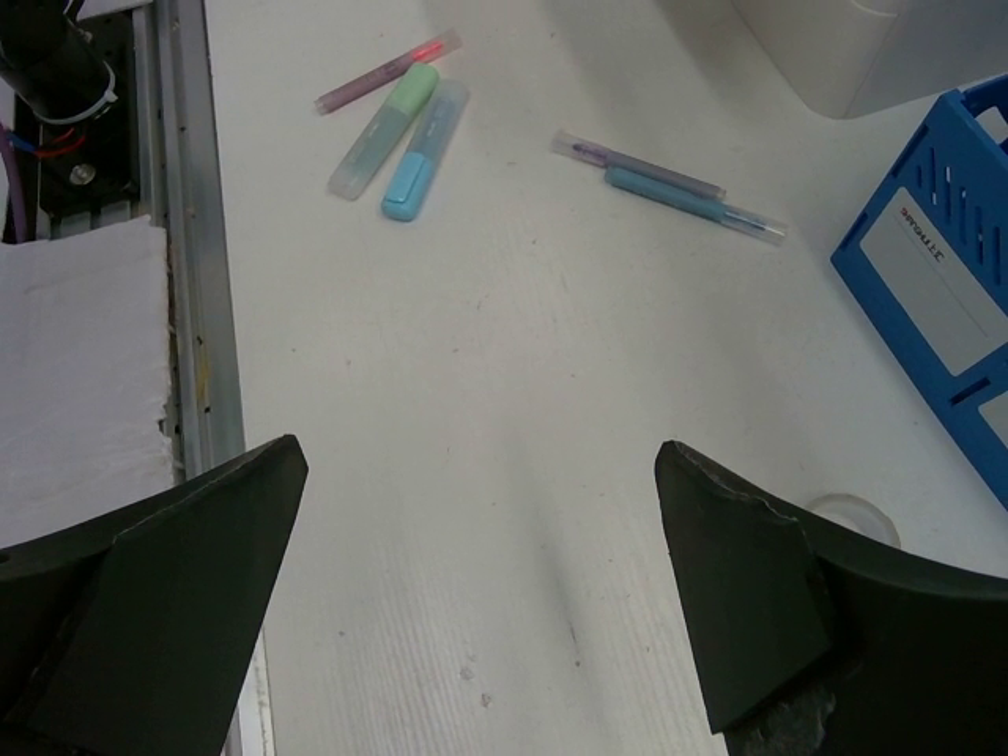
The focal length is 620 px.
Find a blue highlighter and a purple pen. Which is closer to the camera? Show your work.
Blue highlighter: pixel (418, 166), depth ≈ 41.0 cm
Purple pen: pixel (449, 40), depth ≈ 46.8 cm
Depths: 41.0 < 46.8
Closer: blue highlighter
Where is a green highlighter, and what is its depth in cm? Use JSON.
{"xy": [372, 148], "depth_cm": 42.4}
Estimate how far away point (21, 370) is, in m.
0.396
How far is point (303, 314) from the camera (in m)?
0.393
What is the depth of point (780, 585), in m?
0.086
